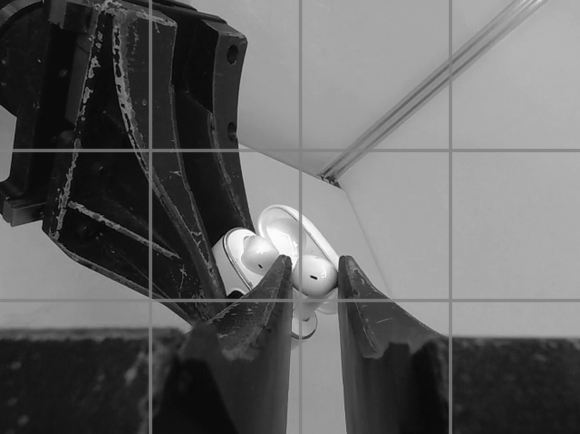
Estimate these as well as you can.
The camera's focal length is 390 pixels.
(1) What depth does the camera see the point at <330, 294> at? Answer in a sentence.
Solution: The scene depth at the point at <330, 294> is 5.8 inches.
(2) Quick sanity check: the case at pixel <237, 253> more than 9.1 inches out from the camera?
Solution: No
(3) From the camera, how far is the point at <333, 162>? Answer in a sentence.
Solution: The depth of the point at <333, 162> is 40.5 inches.
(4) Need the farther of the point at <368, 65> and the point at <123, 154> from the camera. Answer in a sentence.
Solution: As for the point at <368, 65> and the point at <123, 154>, the farther away is the point at <368, 65>.
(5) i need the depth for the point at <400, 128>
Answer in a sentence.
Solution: The camera's distance to the point at <400, 128> comes out to 36.5 inches.
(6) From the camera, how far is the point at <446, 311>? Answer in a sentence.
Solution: The estimated depth of the point at <446, 311> from the camera is 29.2 inches.
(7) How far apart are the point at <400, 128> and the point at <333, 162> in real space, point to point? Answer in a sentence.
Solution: Taking depth into account, the point at <400, 128> and the point at <333, 162> are 7.6 inches apart.
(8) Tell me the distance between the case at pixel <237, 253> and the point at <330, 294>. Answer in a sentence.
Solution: The case at pixel <237, 253> and the point at <330, 294> sit about 1.5 inches from each other.
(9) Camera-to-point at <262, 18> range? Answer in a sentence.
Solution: The point at <262, 18> lies at roughly 26.5 inches from the camera.
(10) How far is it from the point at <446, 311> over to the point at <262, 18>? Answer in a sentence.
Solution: distance from the point at <446, 311> to the point at <262, 18> is roughly 25.1 inches
